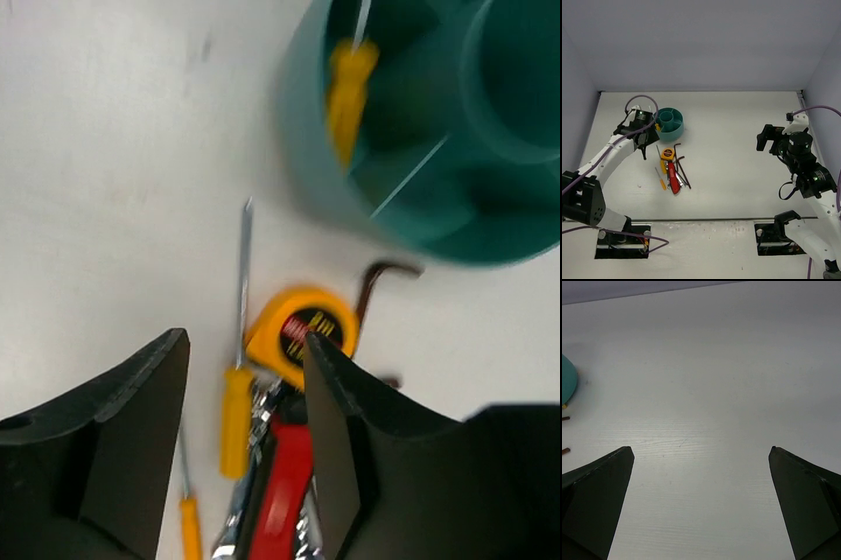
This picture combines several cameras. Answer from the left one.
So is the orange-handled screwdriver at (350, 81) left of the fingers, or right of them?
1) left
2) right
2
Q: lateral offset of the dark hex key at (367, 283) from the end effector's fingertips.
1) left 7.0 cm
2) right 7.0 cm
2
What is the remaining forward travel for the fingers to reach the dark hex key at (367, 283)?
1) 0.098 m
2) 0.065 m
1
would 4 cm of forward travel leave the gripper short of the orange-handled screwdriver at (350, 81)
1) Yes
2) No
1
